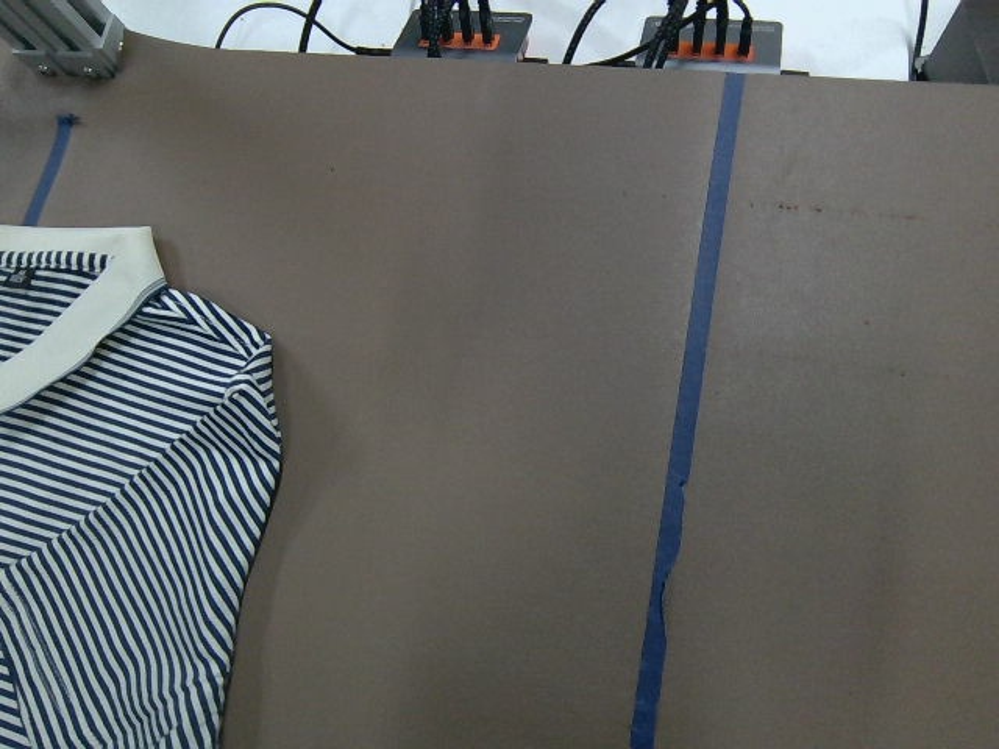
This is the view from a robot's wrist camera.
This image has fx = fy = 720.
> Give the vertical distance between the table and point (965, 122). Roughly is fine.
0 millimeters
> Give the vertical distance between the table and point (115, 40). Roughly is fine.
24 millimeters
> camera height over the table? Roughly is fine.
346 millimeters
